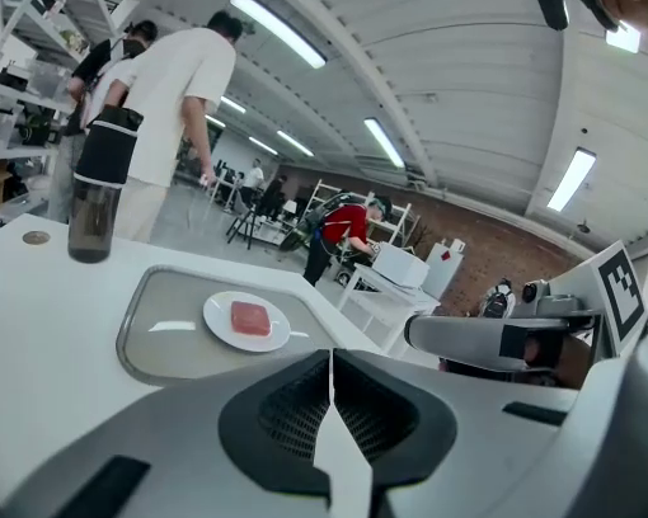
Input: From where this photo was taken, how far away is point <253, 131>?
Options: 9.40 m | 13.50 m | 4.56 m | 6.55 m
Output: 4.56 m
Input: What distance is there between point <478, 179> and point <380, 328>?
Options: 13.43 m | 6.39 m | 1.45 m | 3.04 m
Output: 3.04 m
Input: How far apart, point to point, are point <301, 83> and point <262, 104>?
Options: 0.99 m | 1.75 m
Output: 1.75 m
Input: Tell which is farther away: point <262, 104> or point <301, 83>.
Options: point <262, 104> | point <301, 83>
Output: point <262, 104>
